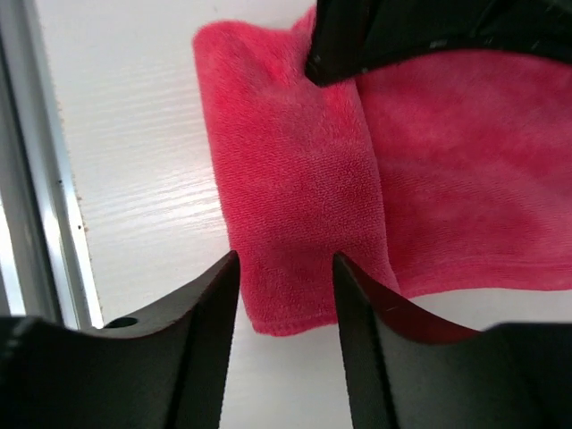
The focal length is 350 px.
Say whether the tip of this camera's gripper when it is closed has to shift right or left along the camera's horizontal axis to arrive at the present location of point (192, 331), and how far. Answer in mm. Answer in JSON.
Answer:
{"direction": "left", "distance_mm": 21}

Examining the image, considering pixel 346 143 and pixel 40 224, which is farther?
pixel 40 224

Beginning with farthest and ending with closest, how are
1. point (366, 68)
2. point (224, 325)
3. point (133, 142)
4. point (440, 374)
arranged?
point (133, 142)
point (366, 68)
point (224, 325)
point (440, 374)

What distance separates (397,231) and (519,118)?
89 millimetres

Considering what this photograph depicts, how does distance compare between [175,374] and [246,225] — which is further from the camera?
[246,225]

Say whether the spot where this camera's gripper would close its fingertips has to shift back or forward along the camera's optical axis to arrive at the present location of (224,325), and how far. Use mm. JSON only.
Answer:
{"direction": "back", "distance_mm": 34}

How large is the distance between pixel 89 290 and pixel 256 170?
128 mm

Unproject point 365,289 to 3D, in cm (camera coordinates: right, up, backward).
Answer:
(2.2, -2.1, -10.2)

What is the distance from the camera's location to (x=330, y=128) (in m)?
0.166

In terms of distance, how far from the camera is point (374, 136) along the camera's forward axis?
0.614 ft

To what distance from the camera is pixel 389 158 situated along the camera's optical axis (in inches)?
7.33

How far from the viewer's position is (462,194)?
184mm

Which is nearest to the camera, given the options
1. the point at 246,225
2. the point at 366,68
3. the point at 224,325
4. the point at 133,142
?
the point at 224,325

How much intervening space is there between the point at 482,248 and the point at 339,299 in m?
0.100

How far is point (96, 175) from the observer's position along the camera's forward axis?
0.201 m

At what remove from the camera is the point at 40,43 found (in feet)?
0.658

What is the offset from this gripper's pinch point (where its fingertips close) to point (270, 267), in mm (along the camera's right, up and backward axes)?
(-8, -8, -22)

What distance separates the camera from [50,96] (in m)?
0.202

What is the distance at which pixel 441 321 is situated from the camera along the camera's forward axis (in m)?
0.079

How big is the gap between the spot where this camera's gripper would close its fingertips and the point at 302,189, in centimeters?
3.5

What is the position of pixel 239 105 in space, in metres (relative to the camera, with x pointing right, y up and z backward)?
(-0.024, 0.052, -0.163)

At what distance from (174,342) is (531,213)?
191mm

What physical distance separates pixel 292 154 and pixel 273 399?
14.3cm

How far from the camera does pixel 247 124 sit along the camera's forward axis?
164 mm

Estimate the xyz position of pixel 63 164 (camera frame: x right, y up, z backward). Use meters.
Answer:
(-0.133, 0.031, -0.204)

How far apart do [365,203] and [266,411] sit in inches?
5.35

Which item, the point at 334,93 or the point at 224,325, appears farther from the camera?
the point at 334,93
